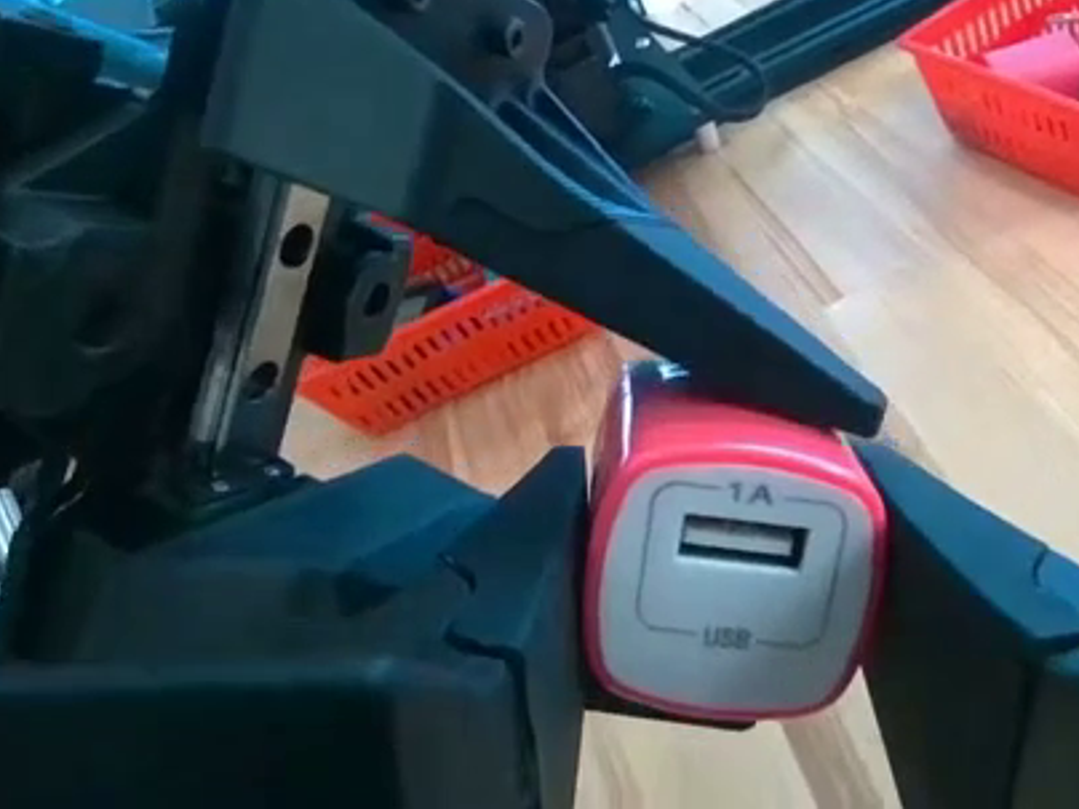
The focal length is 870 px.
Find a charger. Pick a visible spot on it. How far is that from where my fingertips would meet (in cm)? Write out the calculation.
Where the fingertips would meet: at (730, 476), depth ≈ 10.9 cm
Charger: at (738, 551), depth ≈ 8.6 cm
Ahead = object depth − fingertip depth = 8.6 − 10.9 = -2.3 cm
Right of the fingertips ≈ -0.1 cm
Down from the fingertips ≈ 0.4 cm
Total distance = √(ahead² + right² + down²) = √((-2.3)² + (-0.1)² + 0.4²) = 2.3 cm
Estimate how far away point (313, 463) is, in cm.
42.2
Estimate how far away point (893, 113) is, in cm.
45.9
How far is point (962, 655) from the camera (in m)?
0.070
